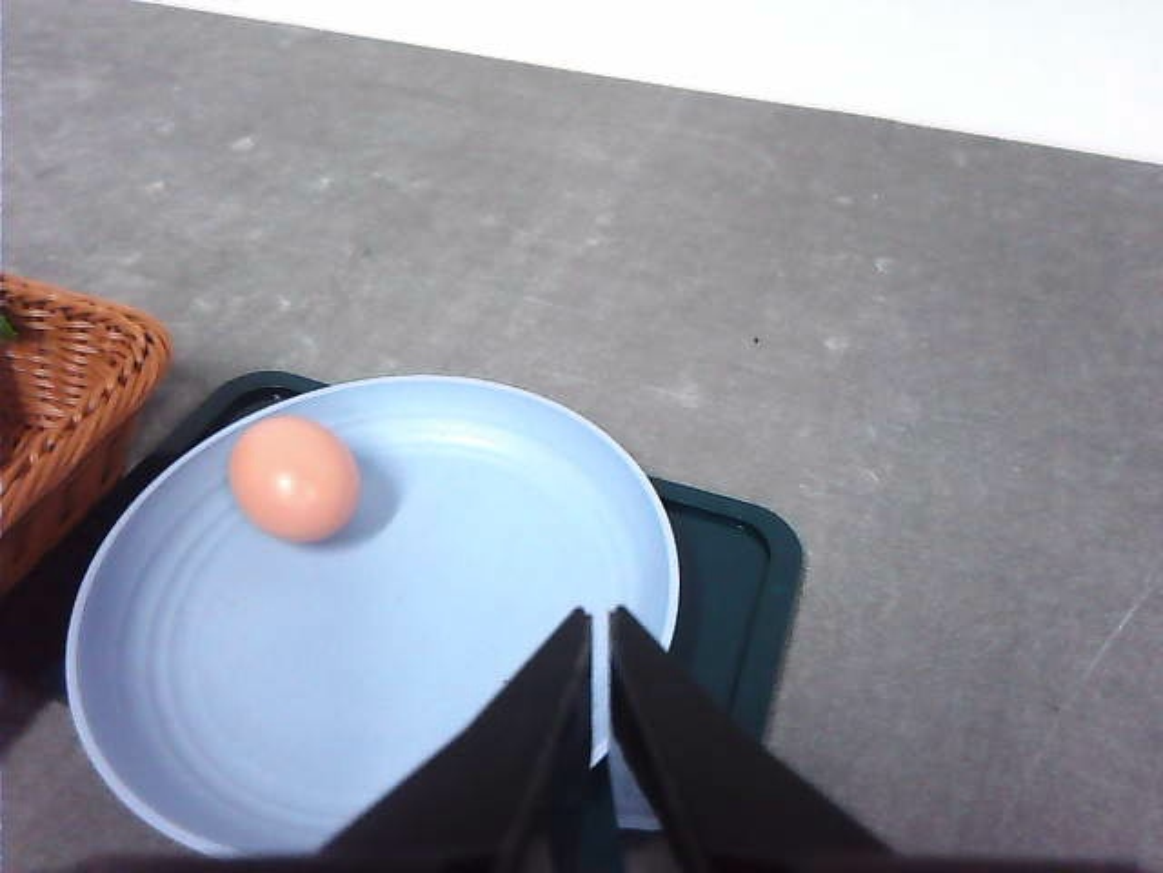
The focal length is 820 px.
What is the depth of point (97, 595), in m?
0.270
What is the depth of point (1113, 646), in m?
0.301
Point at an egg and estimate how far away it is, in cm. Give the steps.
Position in the image: (293, 471)
Edges: (294, 417), (294, 541)
Size in pixels = 541 - 417 = 124 px
Physical size ≈ 4.5 cm
Depth = focal length · physical size / size in pixels = 820 · 4.5 / 124 = 29.8 cm
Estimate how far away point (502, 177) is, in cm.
52.8
